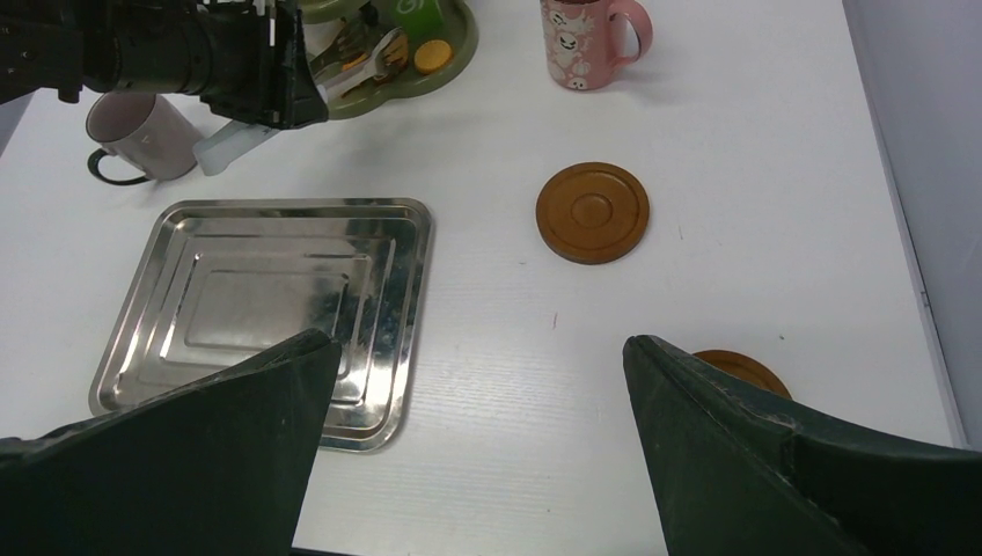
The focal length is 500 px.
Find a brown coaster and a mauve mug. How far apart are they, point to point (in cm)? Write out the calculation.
Brown coaster: pixel (591, 207), depth ~ 49.1 cm
Mauve mug: pixel (138, 126), depth ~ 58.8 cm
Gap across the image ~ 52.9 cm
Depth gap = 58.8 - 49.1 = 9.7 cm
Total distance = sqrt(gap across the image**2 + depth gap**2) = sqrt(52.9**2 + 9.7**2) = 53.8 cm
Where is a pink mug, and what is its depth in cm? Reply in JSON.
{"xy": [584, 23], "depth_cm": 46.9}
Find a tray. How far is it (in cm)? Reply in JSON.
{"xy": [261, 271], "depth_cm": 54.6}
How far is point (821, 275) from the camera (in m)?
0.433
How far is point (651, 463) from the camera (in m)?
0.128
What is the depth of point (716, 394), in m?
0.094
